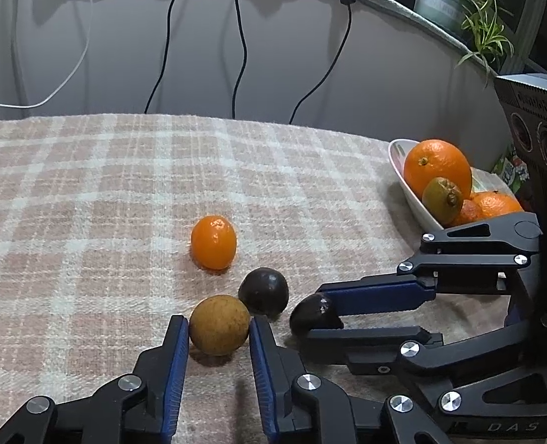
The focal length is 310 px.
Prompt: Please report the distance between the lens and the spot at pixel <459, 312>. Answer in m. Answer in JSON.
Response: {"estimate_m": 0.196}

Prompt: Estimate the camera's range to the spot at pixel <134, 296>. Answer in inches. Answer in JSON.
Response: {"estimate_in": 5.2}

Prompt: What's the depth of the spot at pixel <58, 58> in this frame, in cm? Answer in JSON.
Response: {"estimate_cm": 30.5}

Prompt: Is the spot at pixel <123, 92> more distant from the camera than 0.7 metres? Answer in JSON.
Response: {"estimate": false}

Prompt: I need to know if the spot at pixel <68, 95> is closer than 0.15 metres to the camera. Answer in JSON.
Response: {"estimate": false}

